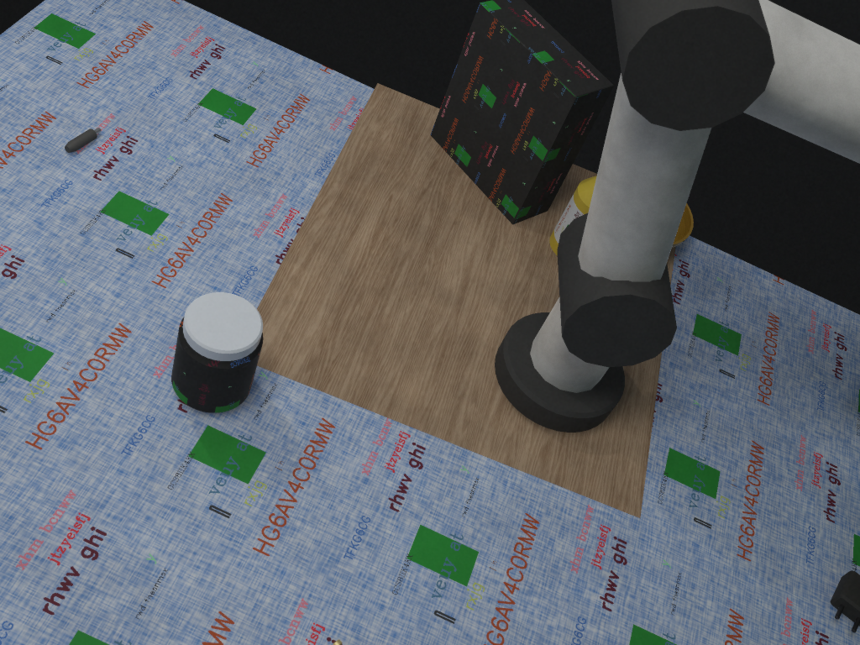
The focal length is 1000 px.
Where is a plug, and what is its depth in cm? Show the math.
Pixel: (81, 140)
Edges: (65, 150), (100, 129)
Span in the image = sqrt((100 - 65)**2 + (150 - 129)**2) = 41 px
Actual span ~ 4.6 cm
Depth = focal length * actual span / span in the image = 1000 * 4.6 / 41 = 112.2 cm
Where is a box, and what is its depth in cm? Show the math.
Pixel: (518, 107)
Edges: (474, 182), (554, 29)
Span in the image = sqrt((554 - 474)**2 + (182 - 29)**2) = 173 px
Actual span ~ 20.8 cm
Depth = focal length * actual span / span in the image = 1000 * 20.8 / 173 = 120.2 cm
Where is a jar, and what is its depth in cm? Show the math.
Pixel: (217, 352)
Edges: (202, 411), (231, 293)
Span in the image = sqrt((231 - 202)**2 + (411 - 293)**2) = 122 px
Actual span ~ 11.2 cm
Depth = focal length * actual span / span in the image = 1000 * 11.2 / 122 = 91.8 cm
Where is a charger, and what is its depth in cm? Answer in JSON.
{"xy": [848, 598], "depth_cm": 97.8}
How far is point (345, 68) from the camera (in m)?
2.321
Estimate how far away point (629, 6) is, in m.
0.723
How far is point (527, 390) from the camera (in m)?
1.010
